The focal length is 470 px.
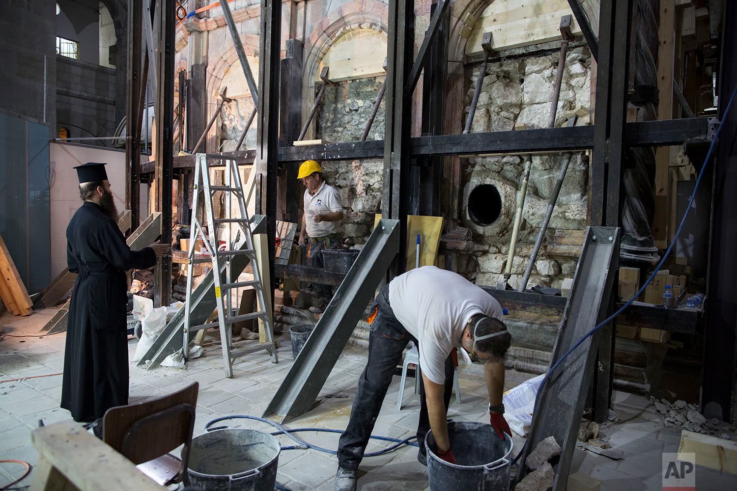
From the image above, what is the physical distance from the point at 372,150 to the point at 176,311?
2.93 metres

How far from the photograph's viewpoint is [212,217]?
4770mm

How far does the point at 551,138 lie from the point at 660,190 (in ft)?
8.21

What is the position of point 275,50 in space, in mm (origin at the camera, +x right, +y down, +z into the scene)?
(-1120, -2344, 5691)

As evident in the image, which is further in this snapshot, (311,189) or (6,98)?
(6,98)

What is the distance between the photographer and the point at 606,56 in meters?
3.58

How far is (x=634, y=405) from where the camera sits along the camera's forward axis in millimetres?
3990

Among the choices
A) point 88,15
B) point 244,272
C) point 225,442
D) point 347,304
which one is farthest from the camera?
point 88,15

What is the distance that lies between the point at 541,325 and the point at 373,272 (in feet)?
6.05

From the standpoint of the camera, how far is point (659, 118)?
220 inches

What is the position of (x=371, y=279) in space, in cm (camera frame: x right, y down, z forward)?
(3, 31, 423)

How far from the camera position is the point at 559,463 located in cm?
257

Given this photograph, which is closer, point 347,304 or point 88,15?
point 347,304

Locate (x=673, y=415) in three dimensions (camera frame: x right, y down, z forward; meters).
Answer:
(2.37, 1.32, 3.67)

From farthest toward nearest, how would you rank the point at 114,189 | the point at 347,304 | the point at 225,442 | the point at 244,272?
the point at 114,189 → the point at 244,272 → the point at 347,304 → the point at 225,442

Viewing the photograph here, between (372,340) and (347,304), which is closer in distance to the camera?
(372,340)

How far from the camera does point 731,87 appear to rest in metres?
3.43

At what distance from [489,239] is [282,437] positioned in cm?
361

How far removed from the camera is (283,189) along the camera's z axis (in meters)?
7.24

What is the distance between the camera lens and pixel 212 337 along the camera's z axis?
602 centimetres

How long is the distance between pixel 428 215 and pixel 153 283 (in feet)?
17.2

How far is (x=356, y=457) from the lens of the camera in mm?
2805

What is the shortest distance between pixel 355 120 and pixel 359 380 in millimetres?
4926
